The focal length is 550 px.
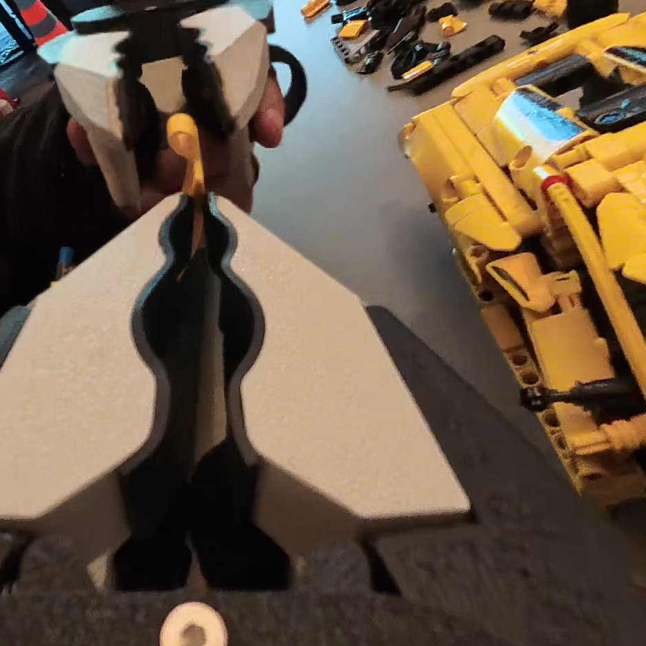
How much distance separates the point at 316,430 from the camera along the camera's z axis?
0.08 meters

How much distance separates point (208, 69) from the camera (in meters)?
0.14

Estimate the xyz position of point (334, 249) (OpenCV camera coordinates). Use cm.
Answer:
(0.3, -4.0, 29.0)

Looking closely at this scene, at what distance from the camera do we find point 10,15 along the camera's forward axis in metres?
3.43

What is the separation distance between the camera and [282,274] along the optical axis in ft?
0.34

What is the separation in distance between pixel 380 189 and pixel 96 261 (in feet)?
0.74

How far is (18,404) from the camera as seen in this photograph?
7.2 cm

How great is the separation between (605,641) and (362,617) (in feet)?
0.08

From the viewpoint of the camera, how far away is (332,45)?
42.1 centimetres

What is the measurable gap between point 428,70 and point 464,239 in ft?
0.57

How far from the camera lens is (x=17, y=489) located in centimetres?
6.3

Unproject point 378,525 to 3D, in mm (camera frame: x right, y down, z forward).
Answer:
(5, 22, 69)

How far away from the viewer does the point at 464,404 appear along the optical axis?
0.09 m

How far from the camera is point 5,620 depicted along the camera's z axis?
1.94 inches

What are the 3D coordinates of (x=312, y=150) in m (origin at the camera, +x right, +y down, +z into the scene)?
(-0.009, -0.113, 0.349)
